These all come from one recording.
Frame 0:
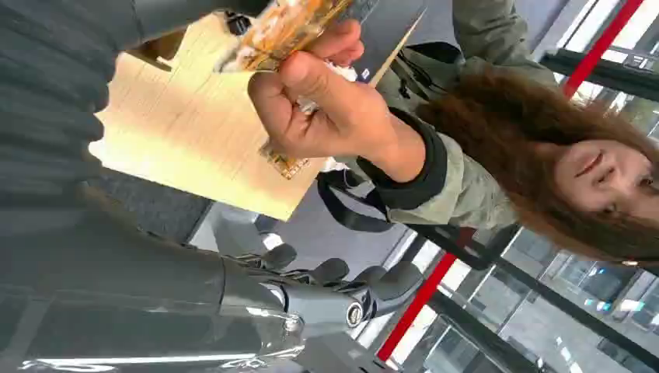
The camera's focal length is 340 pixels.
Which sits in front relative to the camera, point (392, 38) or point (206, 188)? point (206, 188)
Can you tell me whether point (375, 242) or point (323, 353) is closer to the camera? point (323, 353)
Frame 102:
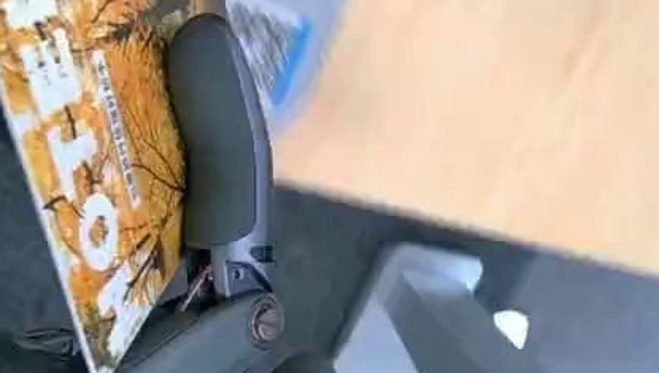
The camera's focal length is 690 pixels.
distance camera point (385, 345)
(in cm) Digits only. 146.7
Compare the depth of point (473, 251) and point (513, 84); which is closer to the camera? point (513, 84)
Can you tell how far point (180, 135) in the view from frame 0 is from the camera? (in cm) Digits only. 41.3
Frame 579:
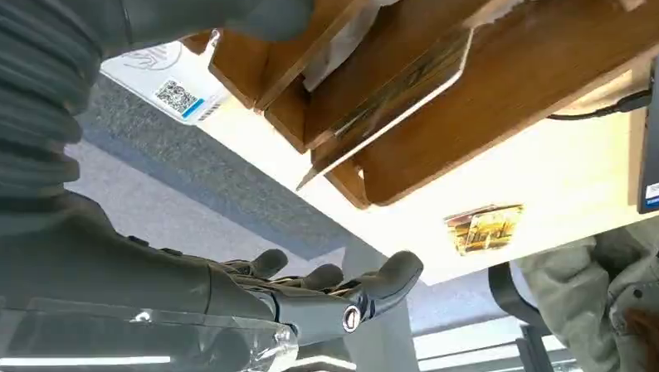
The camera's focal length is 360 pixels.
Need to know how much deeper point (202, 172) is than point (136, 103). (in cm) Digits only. 29.6
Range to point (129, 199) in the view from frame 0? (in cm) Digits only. 120.9
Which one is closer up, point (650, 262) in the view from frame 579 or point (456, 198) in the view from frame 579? point (456, 198) in the view from frame 579
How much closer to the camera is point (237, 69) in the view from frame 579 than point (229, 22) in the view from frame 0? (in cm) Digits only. 23.9
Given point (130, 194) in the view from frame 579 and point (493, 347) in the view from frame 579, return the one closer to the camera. point (130, 194) in the view from frame 579
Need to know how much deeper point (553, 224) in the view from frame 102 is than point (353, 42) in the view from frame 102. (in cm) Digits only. 10.3
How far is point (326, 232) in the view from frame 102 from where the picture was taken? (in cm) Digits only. 129.4
